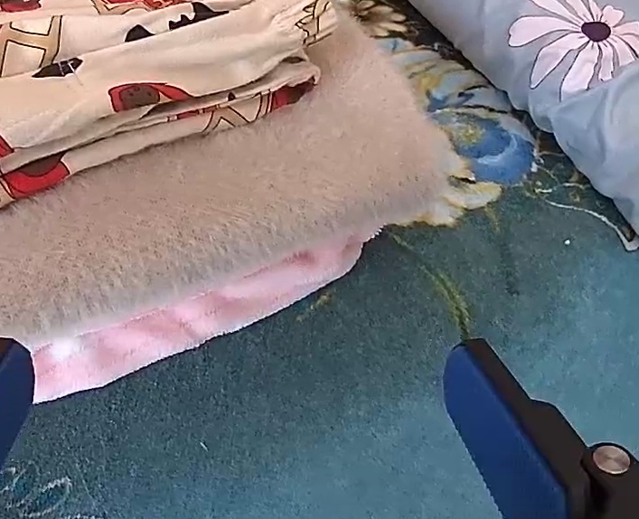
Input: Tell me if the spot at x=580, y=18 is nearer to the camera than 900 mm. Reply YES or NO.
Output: YES
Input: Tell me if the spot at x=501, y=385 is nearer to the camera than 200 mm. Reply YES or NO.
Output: YES
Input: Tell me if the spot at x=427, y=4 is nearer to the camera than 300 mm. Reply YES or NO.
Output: NO
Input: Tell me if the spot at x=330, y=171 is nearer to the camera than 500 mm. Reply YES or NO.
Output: YES
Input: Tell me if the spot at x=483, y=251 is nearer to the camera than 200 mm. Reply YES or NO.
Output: NO
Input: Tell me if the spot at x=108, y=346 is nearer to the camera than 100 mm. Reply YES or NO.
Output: NO
